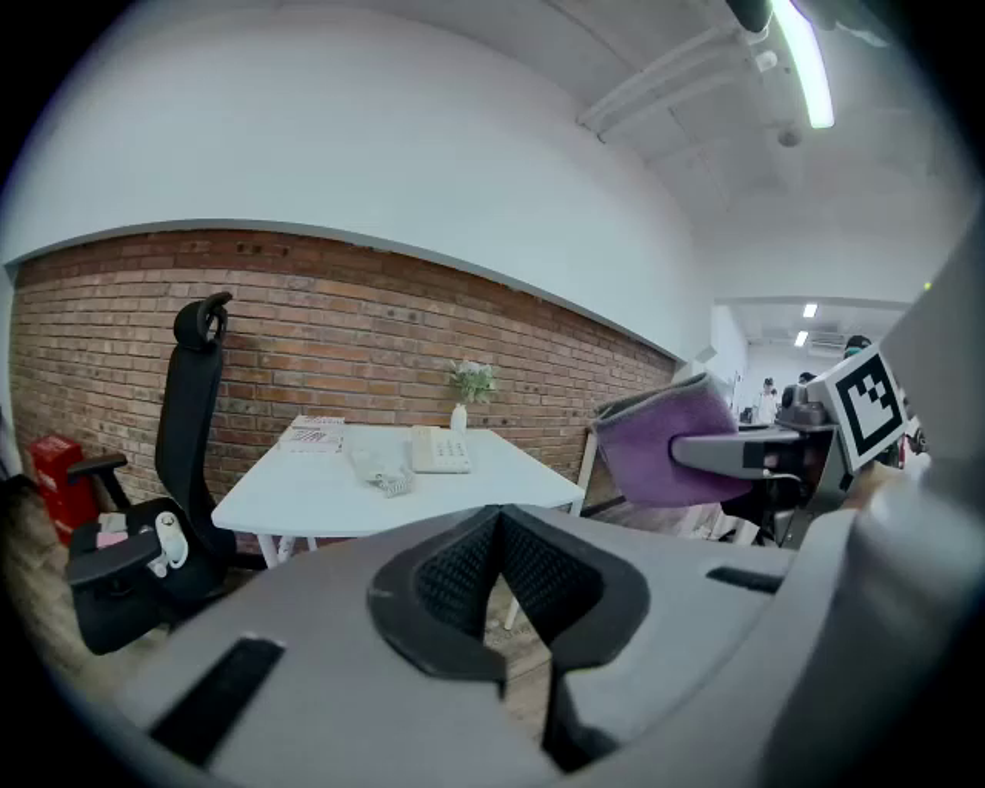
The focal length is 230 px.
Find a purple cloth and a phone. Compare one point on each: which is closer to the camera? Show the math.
Purple cloth: at (634, 428), depth: about 19.3 cm
Phone: at (436, 450), depth: about 62.7 cm
Depths: 19.3 < 62.7
Closer: purple cloth
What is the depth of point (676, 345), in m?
1.743
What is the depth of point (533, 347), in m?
1.176
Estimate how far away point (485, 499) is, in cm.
48.6
